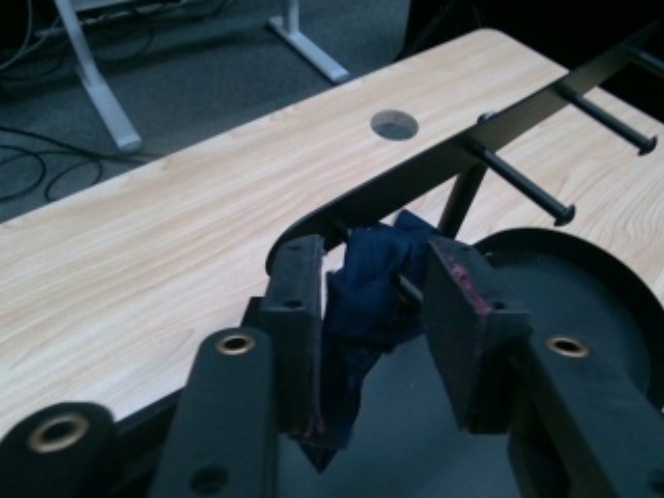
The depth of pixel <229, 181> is 0.401m.
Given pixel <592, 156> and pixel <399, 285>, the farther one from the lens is pixel <592, 156>.
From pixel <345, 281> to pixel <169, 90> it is 1.570m.
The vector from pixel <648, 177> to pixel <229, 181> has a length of 0.400m.
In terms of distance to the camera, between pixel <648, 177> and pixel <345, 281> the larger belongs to pixel <648, 177>.
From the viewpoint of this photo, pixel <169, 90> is 1.484m away.
